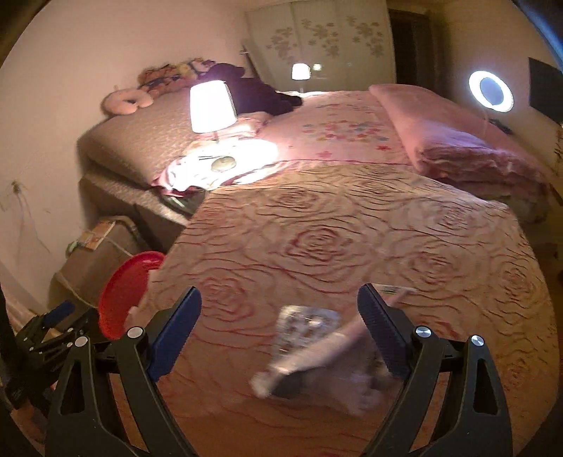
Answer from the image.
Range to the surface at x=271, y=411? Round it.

14 cm.

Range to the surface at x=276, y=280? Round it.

24 cm.

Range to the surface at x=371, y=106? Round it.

124 cm.

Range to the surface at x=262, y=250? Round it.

27 cm.

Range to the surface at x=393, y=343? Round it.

7 cm.

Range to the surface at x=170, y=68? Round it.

114 cm.

